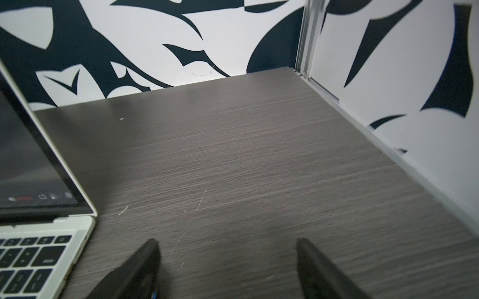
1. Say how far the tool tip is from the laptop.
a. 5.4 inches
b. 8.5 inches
b
